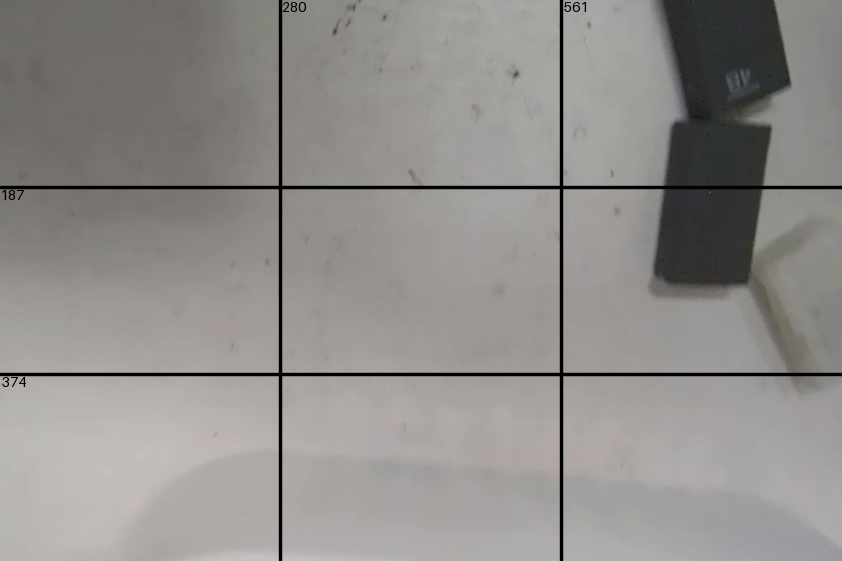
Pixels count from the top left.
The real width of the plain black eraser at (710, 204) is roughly 0.027 m.
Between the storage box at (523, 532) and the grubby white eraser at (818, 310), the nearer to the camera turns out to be the storage box.
